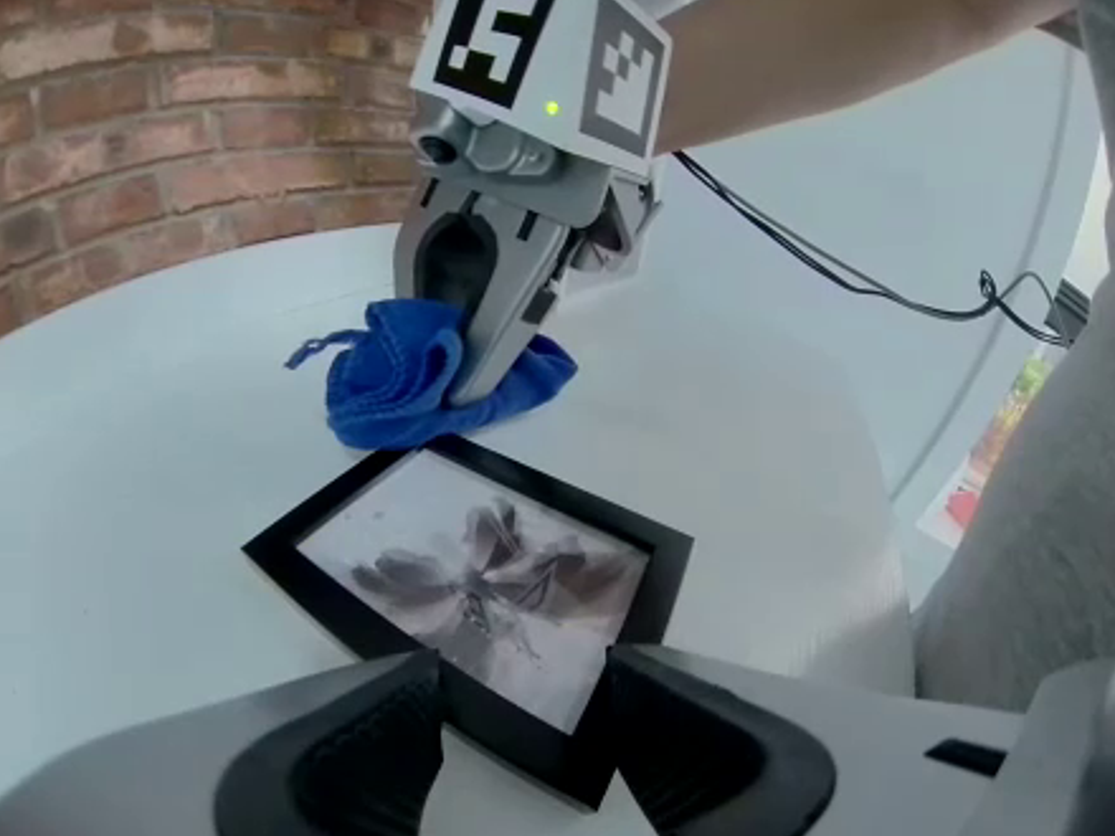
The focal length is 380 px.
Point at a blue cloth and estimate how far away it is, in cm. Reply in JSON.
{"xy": [391, 378], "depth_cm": 15.3}
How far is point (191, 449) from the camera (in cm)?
18.9
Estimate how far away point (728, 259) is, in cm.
52.8
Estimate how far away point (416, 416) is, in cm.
16.7
